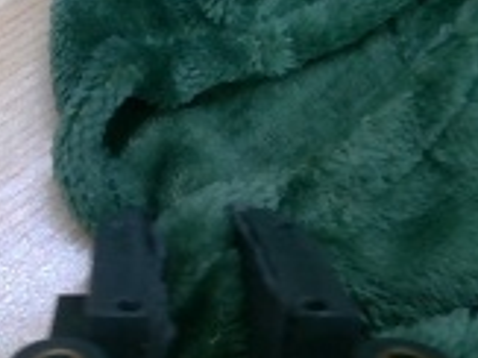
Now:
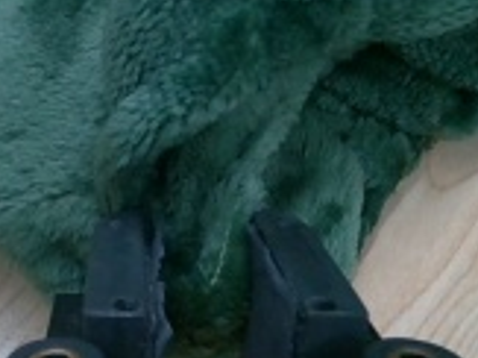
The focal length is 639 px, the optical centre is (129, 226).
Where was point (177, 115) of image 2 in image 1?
moved
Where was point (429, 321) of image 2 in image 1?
out of view
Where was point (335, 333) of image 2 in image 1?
on the gripper
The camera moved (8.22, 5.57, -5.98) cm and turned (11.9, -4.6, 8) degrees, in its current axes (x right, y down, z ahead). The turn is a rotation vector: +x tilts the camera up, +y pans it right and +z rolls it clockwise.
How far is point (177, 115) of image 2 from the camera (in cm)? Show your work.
Same point in image 1: it moved, so can't triangulate
Depth by eye ~ 8.6 cm
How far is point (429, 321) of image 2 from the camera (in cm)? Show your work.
Same point in image 1: out of view, so can't triangulate
Depth by eye ~ 14.6 cm
